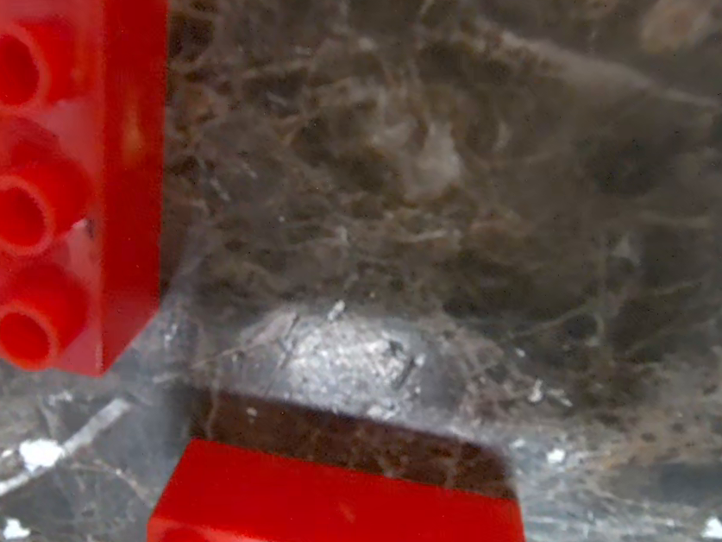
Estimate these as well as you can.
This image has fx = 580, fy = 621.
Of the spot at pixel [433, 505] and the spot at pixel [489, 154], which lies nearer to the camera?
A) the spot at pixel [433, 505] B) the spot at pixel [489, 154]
B
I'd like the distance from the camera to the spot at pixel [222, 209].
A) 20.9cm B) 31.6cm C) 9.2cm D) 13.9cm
C
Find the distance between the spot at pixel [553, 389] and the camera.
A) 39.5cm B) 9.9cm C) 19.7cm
B
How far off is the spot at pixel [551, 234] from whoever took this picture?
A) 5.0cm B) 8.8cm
B
